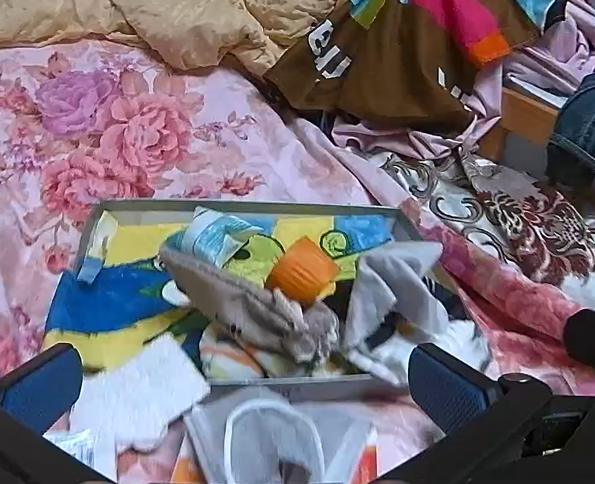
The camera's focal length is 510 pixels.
Q1. Tell me which of the surface at (551, 259) and the surface at (430, 68) is more distant from the lens.
A: the surface at (551, 259)
B: the surface at (430, 68)
A1. B

Q2. Could you check which is nearer to the camera, the surface at (291, 350) or the surface at (298, 59)?
A: the surface at (298, 59)
B: the surface at (291, 350)
A2. B

Q3. Give me the direct distance from the surface at (88, 97) to the surface at (298, 59).
A: 553 millimeters
B: 938 millimeters
C: 1590 millimeters
D: 327 millimeters
A3. D

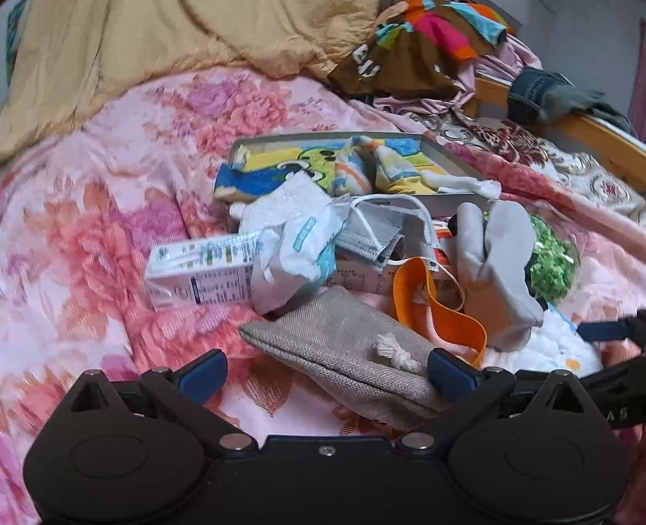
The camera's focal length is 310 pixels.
Q4. Tell me which of the surface at (218, 182) and the surface at (545, 164) is more distant from the lens.
A: the surface at (545, 164)
B: the surface at (218, 182)
A4. A

Q5. Could you check which is nearer to the camera, the surface at (250, 378) or the surface at (153, 297)?
A: the surface at (153, 297)
B: the surface at (250, 378)
A5. B

Q6. Give me the direct distance from the surface at (218, 182) to the surface at (63, 290).
A: 220 millimeters
B: 66 millimeters
C: 98 millimeters
D: 147 millimeters
A6. A

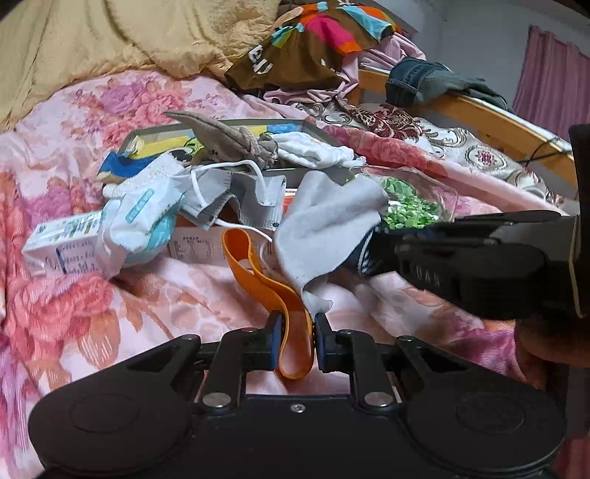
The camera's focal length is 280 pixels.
Q7. Tell me which of the surface at (147, 327) and the surface at (453, 41) is more distant from the lens.
A: the surface at (453, 41)
B: the surface at (147, 327)
A7. A

Q8. Could you check which is nearer to the camera, the surface at (502, 90) or the surface at (180, 287)?
A: the surface at (502, 90)
B: the surface at (180, 287)
A8. B

Q9. Give me the direct distance from the surface at (488, 53) to the surface at (118, 323).
A: 1173 millimeters
B: 3225 millimeters
C: 707 millimeters
D: 1945 millimeters
A9. B

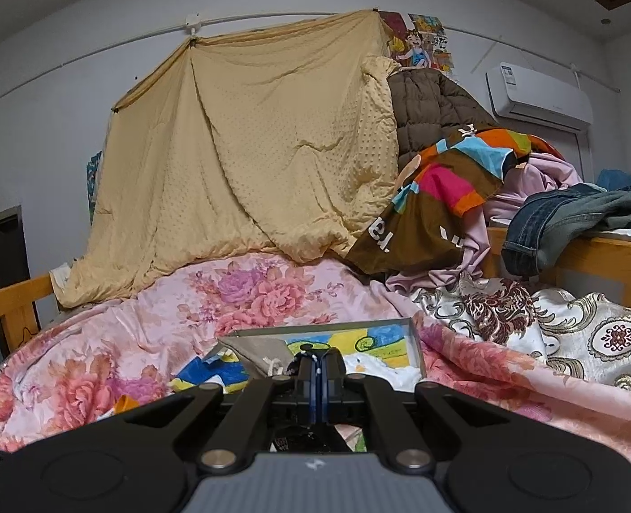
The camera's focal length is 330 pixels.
Q10. Tell me which of the surface at (190, 226) and the surface at (303, 1) is more distant from the lens.
A: the surface at (190, 226)
B: the surface at (303, 1)
A10. B

Q11. Could you check which is nearer to the camera, the surface at (557, 215) or the surface at (356, 243)?
A: the surface at (557, 215)
B: the surface at (356, 243)
A11. A

Q12. Give me the direct distance from the surface at (557, 215) to the surface at (451, 194).
A: 198 millimeters
B: 395 millimeters
C: 559 millimeters
D: 279 millimeters
A12. D

